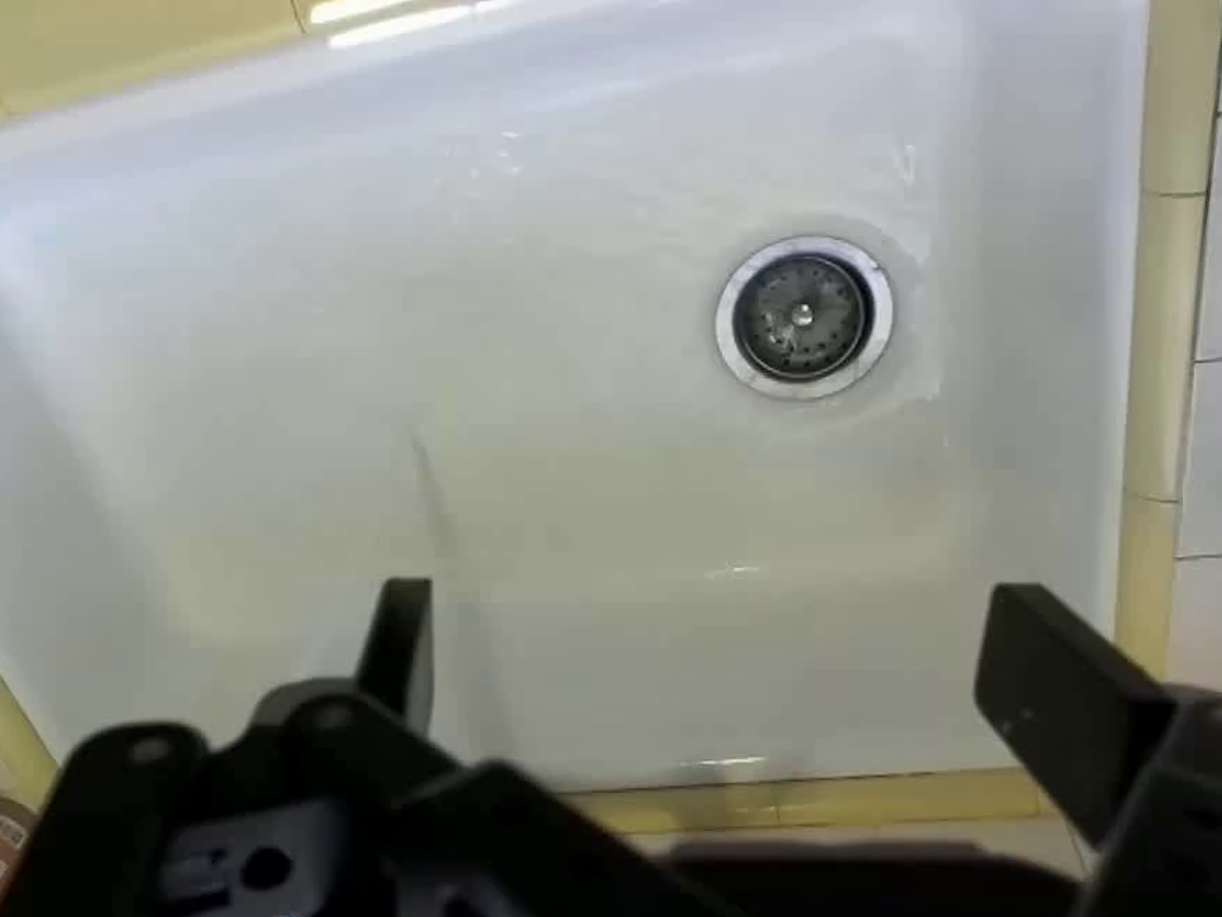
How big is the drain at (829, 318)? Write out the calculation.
True size ≈ 10.8 cm
Opposite edges: (716, 318), (890, 318)
Apparent size = 890 - 716 = 174 px
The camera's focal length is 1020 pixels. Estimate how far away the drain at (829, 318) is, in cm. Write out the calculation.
Distance = focal length · true size / apparent size = 1020 · 10.8 / 174 = 63.3 cm
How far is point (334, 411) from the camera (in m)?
0.744
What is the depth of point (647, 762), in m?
0.683
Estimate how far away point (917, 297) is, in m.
0.636
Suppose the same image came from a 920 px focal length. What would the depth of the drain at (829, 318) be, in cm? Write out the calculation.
Distance = focal length · true size / apparent size = 920 · 10.8 / 174 = 57.1 cm
